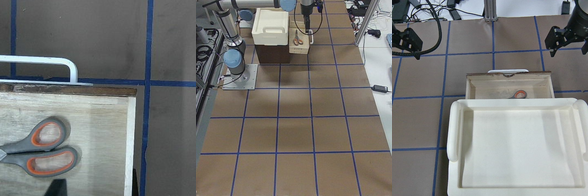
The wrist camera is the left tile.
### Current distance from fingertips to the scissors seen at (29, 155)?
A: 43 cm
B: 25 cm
B: 25 cm

